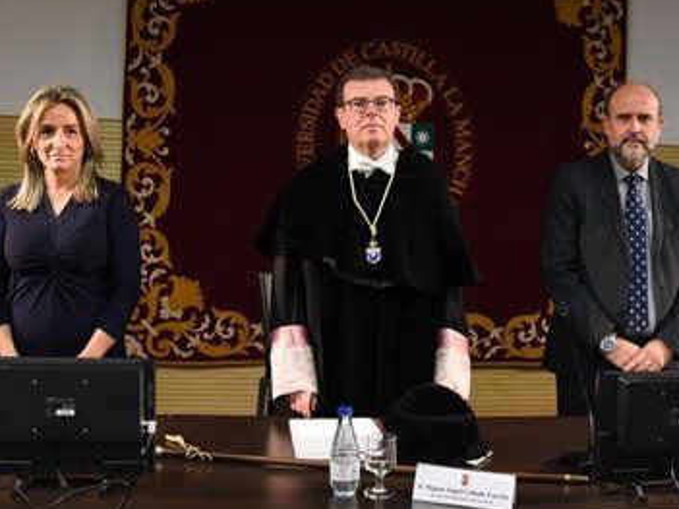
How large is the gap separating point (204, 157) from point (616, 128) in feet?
6.79

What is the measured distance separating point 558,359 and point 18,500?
5.23 ft

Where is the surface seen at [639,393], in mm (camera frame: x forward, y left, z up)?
(1536, -535, -249)

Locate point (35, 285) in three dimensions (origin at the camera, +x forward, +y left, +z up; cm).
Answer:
(248, 82, -8)

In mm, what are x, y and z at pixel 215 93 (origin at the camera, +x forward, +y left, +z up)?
(4002, 555, 728)

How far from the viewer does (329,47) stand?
404 centimetres

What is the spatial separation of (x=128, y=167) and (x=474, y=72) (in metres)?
1.65

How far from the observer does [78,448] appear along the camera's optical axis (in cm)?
161

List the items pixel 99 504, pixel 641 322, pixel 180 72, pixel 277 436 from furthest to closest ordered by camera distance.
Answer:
pixel 180 72 > pixel 641 322 > pixel 277 436 > pixel 99 504

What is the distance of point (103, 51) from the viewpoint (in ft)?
13.2

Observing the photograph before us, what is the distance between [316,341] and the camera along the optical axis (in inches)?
88.8

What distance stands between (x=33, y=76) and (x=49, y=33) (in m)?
0.20

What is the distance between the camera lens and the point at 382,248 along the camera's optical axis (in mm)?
2256

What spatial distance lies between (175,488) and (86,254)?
985mm

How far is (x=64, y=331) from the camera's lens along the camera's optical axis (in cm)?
246

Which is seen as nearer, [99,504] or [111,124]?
[99,504]

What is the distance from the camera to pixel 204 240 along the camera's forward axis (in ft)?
13.3

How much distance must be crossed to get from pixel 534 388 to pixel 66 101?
108 inches

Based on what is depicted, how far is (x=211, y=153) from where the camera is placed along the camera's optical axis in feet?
13.2

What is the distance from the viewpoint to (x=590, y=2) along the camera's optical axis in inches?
163

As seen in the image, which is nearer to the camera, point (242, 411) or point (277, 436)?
point (277, 436)

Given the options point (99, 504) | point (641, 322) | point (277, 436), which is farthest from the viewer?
point (641, 322)

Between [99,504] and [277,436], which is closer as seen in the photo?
[99,504]
